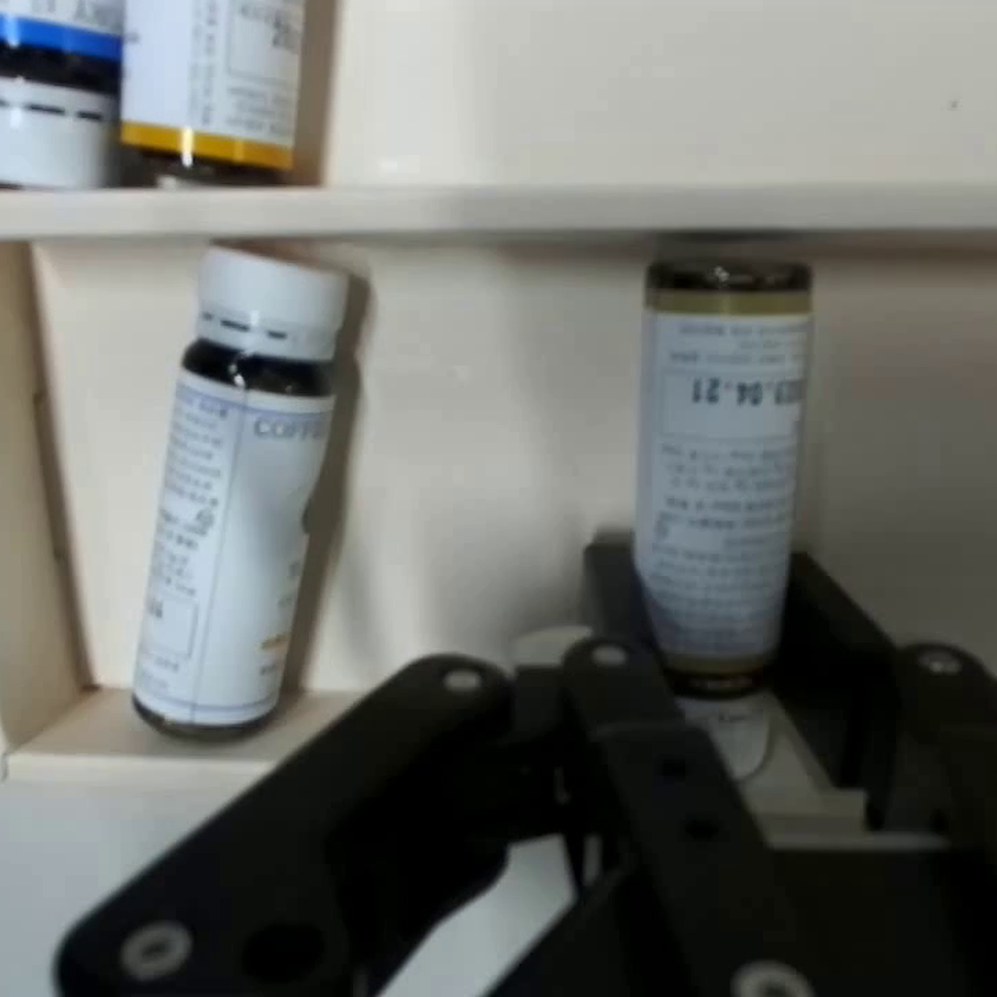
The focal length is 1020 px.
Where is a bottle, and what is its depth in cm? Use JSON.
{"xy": [251, 385], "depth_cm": 15.1}
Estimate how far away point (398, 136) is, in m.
0.160
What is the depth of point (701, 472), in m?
0.144
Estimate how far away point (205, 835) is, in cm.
9.4
